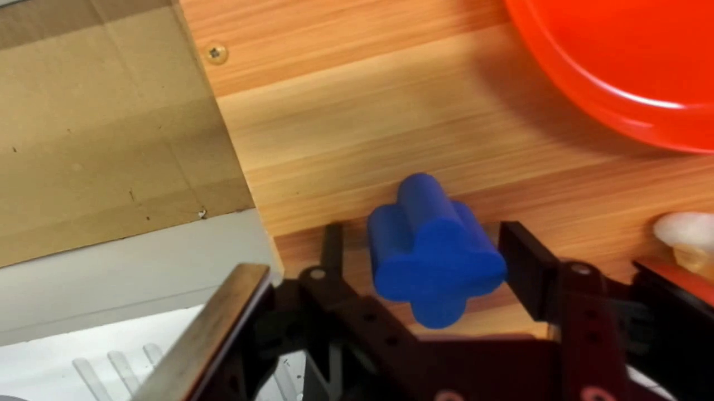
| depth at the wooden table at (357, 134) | 15 centimetres |
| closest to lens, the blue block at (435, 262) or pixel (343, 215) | the blue block at (435, 262) |
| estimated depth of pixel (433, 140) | 15 centimetres |
